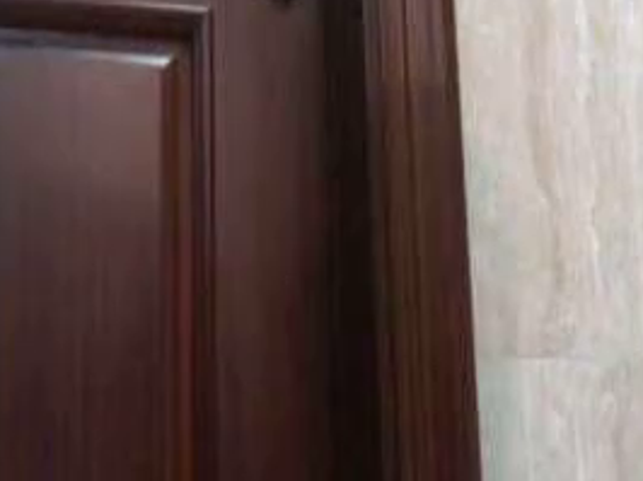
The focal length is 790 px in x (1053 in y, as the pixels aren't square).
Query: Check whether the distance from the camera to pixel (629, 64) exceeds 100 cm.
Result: No.
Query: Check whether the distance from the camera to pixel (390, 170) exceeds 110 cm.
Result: No.
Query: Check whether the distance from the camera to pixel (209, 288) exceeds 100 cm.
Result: No.
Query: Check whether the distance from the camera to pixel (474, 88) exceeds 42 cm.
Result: Yes.
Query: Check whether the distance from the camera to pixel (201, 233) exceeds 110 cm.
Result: No.
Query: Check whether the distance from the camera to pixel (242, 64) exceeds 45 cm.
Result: Yes.
